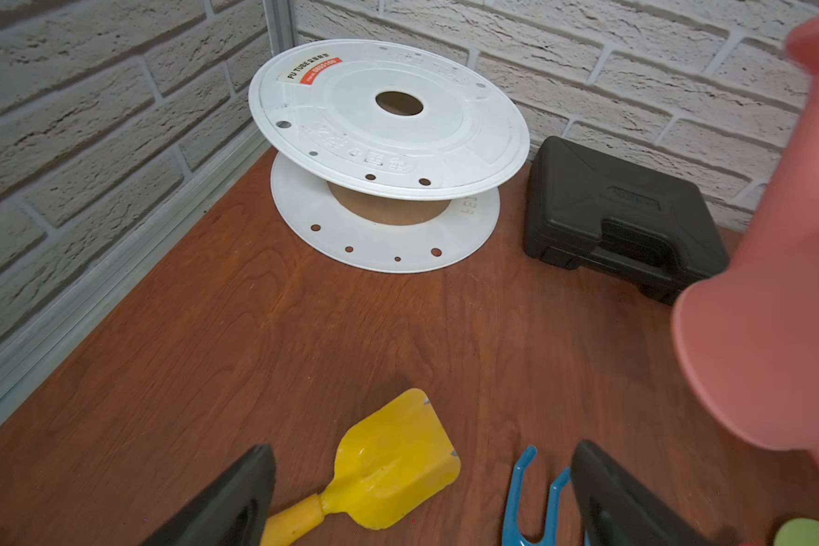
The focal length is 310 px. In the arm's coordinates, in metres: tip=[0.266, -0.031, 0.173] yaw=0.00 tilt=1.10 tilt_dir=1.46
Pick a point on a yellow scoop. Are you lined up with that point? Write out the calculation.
Yellow scoop: pixel (390, 452)
Spot straight below the gripper: (379, 488)
Offset right in the picture ≈ 0.007 m
Offset up in the picture ≈ 0.022 m
Picture right, in the arm's axes = (cos(yaw), sin(yaw)) = (cos(0.00), sin(0.00)) = (1.000, 0.000)
Picture up, in the arm's axes = (-sin(yaw), cos(yaw)) = (0.000, 1.000)
Move = offset right · picture right + offset up · picture up = 0.007 · (1.000, 0.000) + 0.022 · (0.000, 1.000) = (0.007, 0.022) m
Goal = tip + move = (0.266, -0.031) + (0.007, 0.022) = (0.273, -0.009) m
Distance to move = √(0.007² + 0.022²) = 0.023 m
Lined up (within 0.02 m)? 0.023 ≥ 0.02, so no
